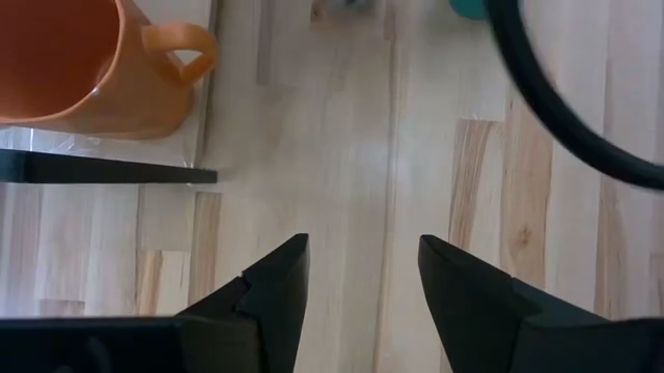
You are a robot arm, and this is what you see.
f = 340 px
Tell me the horizontal and vertical moves to align the end effector with the orange mug.
1. 18 cm to the left; 5 cm up
2. 18 cm to the right; 5 cm down
3. 18 cm to the left; 5 cm down
4. 18 cm to the right; 5 cm up
=> 1.
how far is the orange mug in front of gripper along the direction its pointing
1. 17 cm
2. 12 cm
3. 8 cm
4. 6 cm
=> 2.
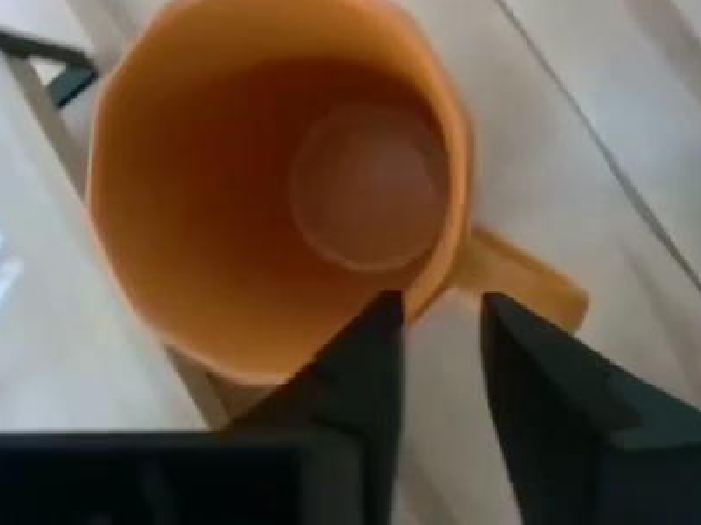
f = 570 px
Tell me the horizontal and vertical moves to align the end effector with the orange mug.
1. 5 cm to the right; 1 cm up
2. 5 cm to the left; 1 cm up
=> 2.
how far is the orange mug in front of gripper along the direction its pointing
1. 4 cm
2. 8 cm
=> 2.
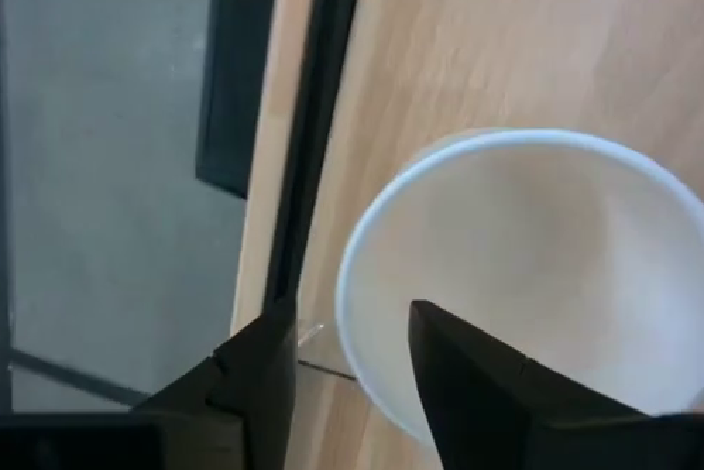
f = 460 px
how far is the white cup in front of gripper along the direction its pointing
1. 77 cm
2. 36 cm
3. 8 cm
4. 17 cm
=> 3.
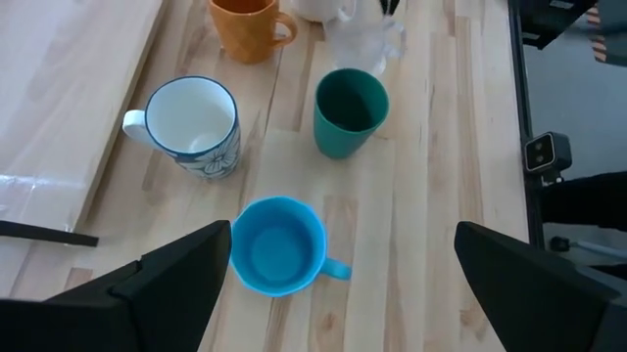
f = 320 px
how far is the orange ceramic mug seen at 247,19 in front of gripper along the direction its pointing
1. 50 cm
2. 139 cm
3. 84 cm
4. 30 cm
=> 4.
